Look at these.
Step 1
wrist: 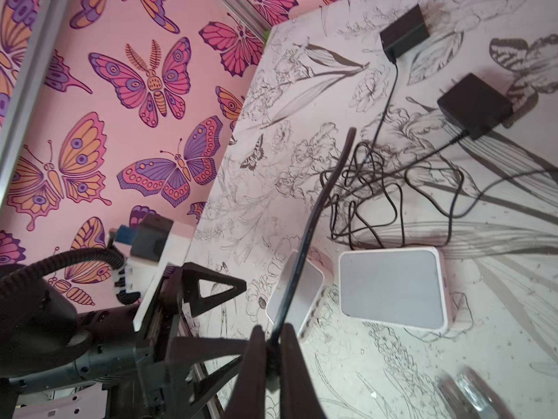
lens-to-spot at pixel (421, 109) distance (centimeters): 28.4
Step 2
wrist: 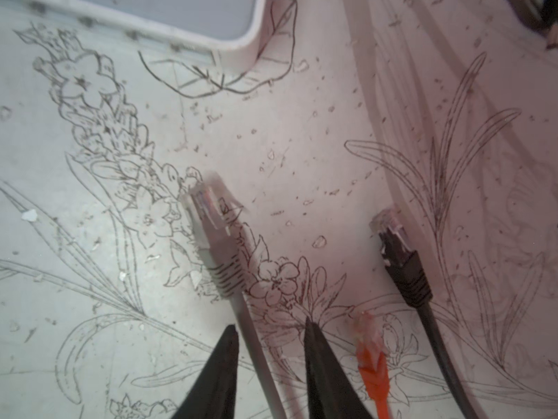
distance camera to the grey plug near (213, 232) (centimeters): 9.4
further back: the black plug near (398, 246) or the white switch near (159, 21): black plug
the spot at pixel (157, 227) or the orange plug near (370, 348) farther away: orange plug near (370, 348)
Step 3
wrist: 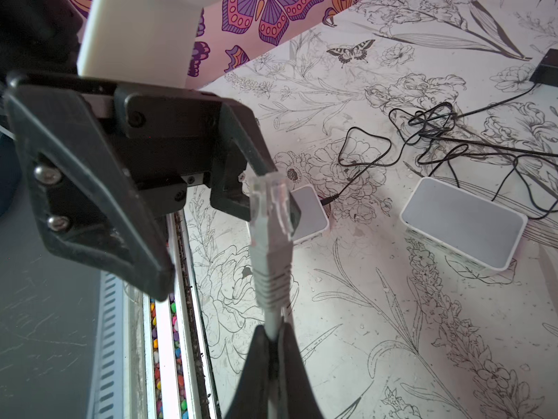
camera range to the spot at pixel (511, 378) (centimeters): 22.0
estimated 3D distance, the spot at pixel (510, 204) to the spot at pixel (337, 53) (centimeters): 37.3
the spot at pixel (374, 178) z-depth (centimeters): 33.3
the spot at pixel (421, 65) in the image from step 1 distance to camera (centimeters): 29.7
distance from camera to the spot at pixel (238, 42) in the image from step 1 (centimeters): 62.0
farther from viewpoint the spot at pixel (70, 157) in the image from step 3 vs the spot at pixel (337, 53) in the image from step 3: spot at pixel (337, 53) in the image from step 3
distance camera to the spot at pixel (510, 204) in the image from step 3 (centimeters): 28.1
